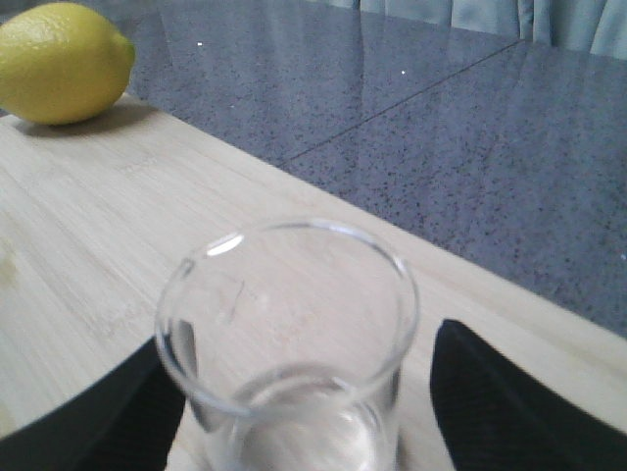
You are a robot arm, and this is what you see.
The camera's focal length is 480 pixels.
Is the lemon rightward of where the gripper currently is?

Nope.

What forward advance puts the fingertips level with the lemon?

Looks like 181 mm.

